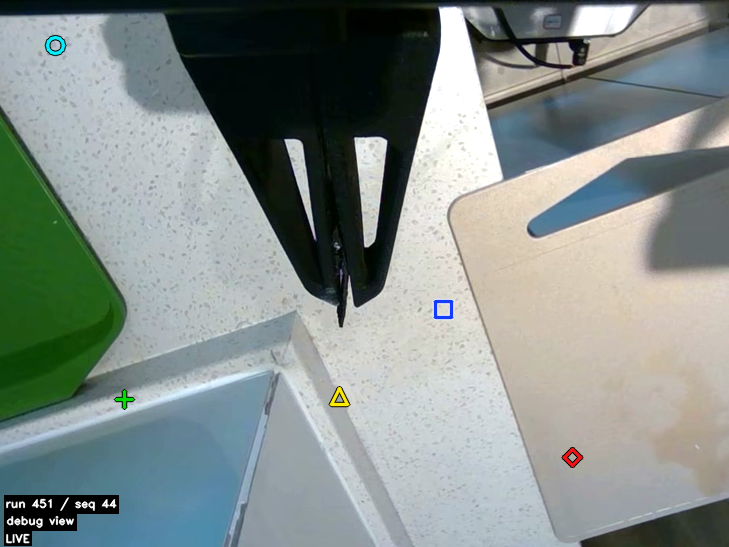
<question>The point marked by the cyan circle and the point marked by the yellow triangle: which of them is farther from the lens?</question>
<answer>the point marked by the yellow triangle</answer>
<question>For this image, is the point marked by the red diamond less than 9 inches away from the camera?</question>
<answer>no</answer>
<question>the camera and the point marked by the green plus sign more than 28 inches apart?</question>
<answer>no</answer>
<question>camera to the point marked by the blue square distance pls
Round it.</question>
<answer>about 14 inches</answer>
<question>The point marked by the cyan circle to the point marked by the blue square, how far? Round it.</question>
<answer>about 12 inches</answer>
